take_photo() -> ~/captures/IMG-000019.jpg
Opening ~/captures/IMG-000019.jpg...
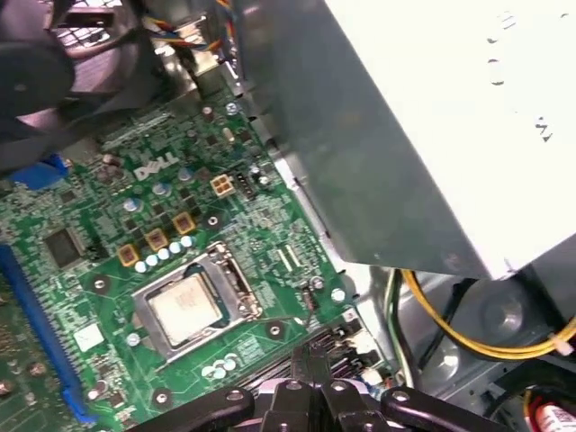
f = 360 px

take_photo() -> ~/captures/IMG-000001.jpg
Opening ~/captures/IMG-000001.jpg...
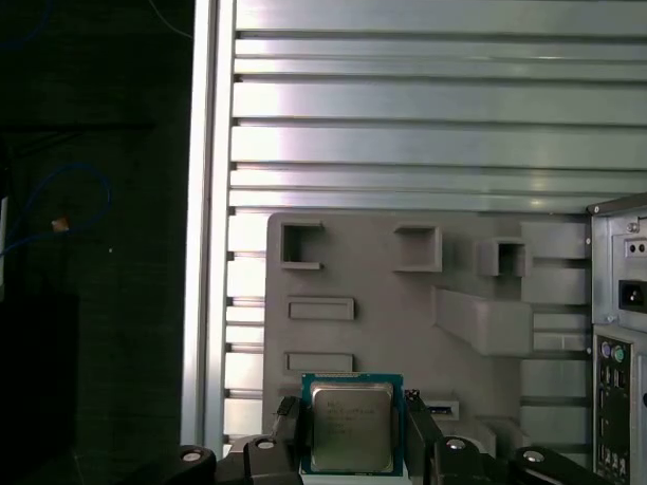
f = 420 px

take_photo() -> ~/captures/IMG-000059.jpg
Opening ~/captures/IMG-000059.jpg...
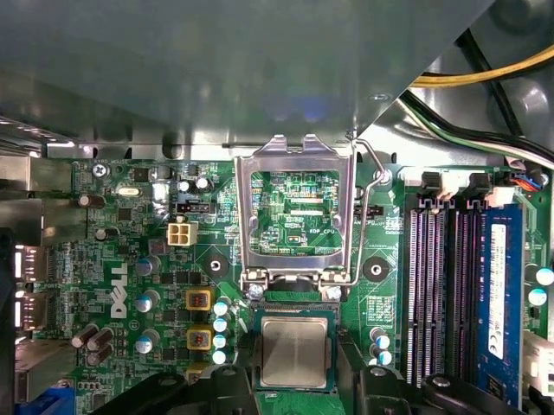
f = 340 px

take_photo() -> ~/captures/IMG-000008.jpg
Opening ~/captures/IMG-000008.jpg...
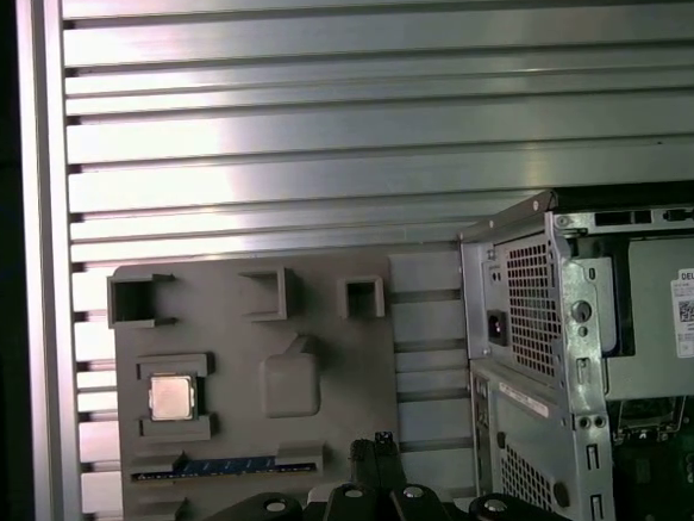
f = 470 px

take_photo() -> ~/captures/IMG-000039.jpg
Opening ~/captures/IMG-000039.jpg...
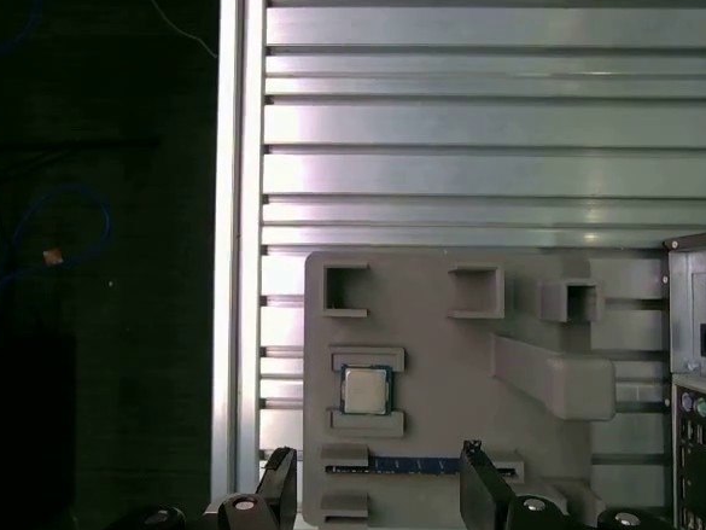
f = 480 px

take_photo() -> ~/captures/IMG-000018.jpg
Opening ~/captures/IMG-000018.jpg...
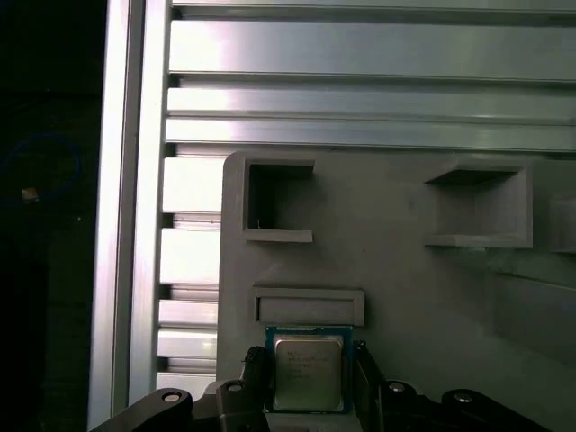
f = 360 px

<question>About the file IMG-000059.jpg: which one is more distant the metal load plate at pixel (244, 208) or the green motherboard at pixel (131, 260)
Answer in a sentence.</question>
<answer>It would be the green motherboard.</answer>
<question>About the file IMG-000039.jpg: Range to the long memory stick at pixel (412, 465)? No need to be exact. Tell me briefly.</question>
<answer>0.34 m.</answer>
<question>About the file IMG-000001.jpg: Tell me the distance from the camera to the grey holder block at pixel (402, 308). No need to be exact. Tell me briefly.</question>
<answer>Approximately 0.35 m.</answer>
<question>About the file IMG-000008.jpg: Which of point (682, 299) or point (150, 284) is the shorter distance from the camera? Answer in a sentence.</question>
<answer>Point (682, 299) is closer.</answer>
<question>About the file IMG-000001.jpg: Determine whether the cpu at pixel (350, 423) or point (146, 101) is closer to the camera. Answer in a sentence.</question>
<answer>The cpu at pixel (350, 423) is the nearer one.</answer>
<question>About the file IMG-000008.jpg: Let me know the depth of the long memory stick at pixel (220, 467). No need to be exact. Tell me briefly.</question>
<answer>Estimated at 0.35 m.</answer>
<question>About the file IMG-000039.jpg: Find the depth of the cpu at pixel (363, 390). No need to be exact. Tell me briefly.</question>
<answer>About 0.35 m.</answer>
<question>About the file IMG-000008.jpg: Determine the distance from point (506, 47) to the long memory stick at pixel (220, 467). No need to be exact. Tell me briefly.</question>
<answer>approx 0.41 m</answer>
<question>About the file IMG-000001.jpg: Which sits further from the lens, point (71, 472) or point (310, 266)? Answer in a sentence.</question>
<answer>That would be point (71, 472).</answer>
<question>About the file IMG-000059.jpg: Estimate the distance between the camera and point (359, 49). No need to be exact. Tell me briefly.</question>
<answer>Approximately 0.07 m.</answer>
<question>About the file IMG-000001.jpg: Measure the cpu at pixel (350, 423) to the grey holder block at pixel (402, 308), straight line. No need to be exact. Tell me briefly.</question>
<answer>Close to 0.21 m.</answer>
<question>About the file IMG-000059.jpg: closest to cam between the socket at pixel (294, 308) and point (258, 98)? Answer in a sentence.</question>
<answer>That would be point (258, 98).</answer>
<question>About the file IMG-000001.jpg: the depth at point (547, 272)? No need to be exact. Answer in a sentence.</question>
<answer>It's 0.36 m away.</answer>
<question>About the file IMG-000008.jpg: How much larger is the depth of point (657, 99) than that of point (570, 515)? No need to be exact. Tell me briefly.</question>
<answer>Something like 0.18 m.</answer>
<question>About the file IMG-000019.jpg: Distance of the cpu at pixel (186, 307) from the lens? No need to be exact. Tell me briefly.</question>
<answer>About 0.20 m.</answer>
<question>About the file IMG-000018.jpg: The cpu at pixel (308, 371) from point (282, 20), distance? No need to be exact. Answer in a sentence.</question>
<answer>It's about 0.19 m.</answer>
